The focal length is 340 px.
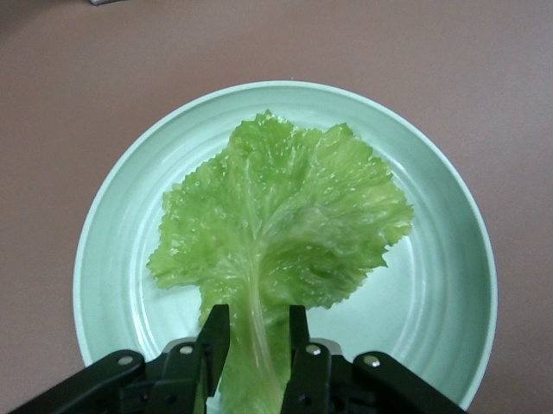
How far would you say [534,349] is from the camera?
0.17 meters

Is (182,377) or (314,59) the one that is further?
(314,59)

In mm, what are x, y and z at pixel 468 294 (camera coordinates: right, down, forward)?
(94, 42, 165)

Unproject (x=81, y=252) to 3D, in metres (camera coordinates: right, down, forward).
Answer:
(-0.092, 0.019, 0.154)

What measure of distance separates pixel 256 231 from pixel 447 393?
0.11m

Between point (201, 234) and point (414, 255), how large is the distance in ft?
0.37

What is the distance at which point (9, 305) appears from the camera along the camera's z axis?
0.17m

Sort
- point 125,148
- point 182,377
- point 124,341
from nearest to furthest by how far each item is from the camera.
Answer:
point 182,377, point 124,341, point 125,148

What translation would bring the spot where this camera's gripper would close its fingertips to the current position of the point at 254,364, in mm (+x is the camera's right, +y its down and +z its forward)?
(-1, 5, -19)

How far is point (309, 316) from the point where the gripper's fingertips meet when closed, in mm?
27

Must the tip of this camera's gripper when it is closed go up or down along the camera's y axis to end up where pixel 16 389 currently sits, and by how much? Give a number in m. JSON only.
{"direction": "down", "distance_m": 0.024}

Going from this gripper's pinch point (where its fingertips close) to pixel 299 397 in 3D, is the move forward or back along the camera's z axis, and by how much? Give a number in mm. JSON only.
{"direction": "back", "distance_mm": 77}

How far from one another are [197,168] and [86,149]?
7.5 centimetres

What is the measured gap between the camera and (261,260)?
0.16m

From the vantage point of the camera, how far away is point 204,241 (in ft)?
0.55

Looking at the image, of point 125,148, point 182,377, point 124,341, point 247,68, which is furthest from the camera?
point 247,68

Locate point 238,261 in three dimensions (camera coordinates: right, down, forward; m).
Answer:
(-0.019, 0.024, 0.160)

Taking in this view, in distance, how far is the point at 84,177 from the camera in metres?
0.20

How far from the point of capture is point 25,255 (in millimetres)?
180

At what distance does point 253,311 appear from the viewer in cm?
15.1

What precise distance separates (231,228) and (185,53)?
0.14m

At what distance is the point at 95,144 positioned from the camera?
202mm

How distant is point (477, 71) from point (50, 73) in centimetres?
28.6

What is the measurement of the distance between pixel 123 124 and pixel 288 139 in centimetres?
10.6

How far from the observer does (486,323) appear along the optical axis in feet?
0.51

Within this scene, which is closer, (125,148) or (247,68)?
(125,148)

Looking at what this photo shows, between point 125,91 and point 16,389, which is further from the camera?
point 125,91
